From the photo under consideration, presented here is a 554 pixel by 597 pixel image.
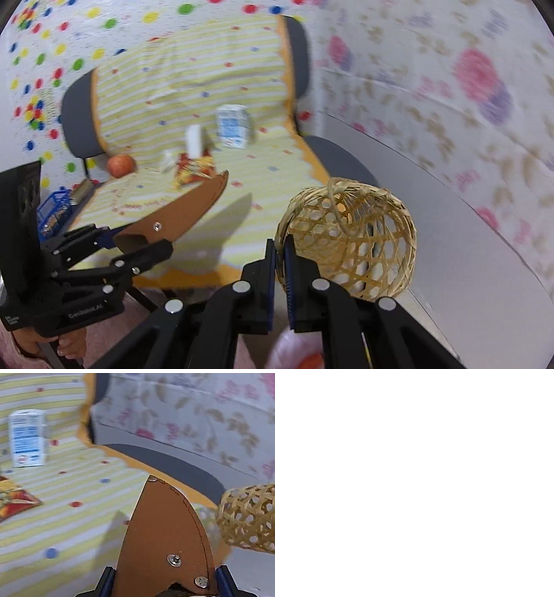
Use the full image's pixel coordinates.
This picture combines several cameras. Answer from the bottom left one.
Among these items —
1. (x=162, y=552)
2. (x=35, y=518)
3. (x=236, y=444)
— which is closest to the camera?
(x=162, y=552)

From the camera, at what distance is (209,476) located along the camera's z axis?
1.333 feet

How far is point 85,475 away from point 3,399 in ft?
0.742

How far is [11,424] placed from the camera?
1.257 ft

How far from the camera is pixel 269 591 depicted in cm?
65.4

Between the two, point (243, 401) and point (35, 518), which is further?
point (243, 401)

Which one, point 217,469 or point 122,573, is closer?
point 122,573

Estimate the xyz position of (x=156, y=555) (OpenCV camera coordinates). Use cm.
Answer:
(0.9, 3.4, 10.9)

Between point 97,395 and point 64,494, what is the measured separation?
0.284 meters

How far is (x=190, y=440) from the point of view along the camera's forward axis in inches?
26.30

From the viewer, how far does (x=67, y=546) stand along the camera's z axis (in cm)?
23.9

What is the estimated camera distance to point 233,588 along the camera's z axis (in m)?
0.088

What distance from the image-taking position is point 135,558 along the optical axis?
0.359 ft

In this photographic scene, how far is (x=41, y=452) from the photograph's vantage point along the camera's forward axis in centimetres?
43.2

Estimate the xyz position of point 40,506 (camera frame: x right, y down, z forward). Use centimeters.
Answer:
(-13.3, 2.6, 30.4)

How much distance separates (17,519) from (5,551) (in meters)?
0.063

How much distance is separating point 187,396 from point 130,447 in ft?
0.828
